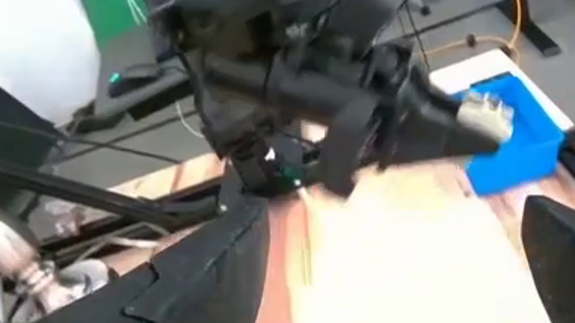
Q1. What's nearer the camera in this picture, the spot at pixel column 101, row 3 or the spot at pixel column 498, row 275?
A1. the spot at pixel column 498, row 275

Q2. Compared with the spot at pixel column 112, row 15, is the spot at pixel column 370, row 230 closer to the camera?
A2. yes

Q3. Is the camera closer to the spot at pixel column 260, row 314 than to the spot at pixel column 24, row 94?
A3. yes

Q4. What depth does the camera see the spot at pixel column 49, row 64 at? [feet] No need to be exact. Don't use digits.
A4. eleven feet

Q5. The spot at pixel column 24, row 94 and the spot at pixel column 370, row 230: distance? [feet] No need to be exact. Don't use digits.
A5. eleven feet

